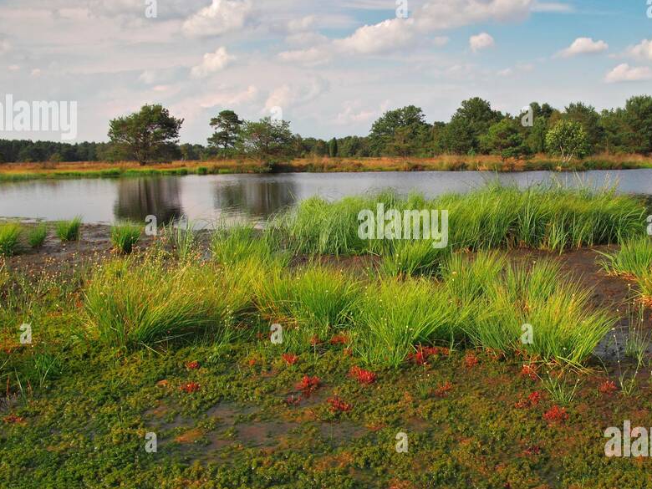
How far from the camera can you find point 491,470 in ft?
11.9

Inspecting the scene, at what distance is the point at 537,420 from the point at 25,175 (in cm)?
5635

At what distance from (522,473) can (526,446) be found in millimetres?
364

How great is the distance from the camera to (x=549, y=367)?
513cm

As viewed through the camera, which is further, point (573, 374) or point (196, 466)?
point (573, 374)

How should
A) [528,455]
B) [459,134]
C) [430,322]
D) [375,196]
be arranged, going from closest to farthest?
[528,455] → [430,322] → [375,196] → [459,134]

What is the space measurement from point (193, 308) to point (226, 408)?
1.99m

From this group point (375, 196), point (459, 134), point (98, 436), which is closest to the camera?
point (98, 436)

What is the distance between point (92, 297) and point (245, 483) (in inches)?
139

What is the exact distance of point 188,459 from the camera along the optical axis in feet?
13.4

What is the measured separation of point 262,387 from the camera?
5224mm

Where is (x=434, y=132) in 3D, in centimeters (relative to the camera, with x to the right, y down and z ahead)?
(1305, -1341, 7217)

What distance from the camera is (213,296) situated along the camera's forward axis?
709cm

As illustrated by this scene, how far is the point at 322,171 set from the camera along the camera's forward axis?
5741 cm

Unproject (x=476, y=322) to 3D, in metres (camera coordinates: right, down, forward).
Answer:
(1.47, 0.75, 5.75)

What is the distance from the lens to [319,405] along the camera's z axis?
475cm

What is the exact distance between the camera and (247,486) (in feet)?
12.0

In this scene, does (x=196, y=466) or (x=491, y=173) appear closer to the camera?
(x=196, y=466)

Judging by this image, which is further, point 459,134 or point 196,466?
point 459,134

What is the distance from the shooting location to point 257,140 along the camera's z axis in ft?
212

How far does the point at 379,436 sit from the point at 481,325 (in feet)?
6.31

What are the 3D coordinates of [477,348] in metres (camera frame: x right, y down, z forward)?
(1.46, 1.01, 5.69)

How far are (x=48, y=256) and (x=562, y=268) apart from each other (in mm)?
9573
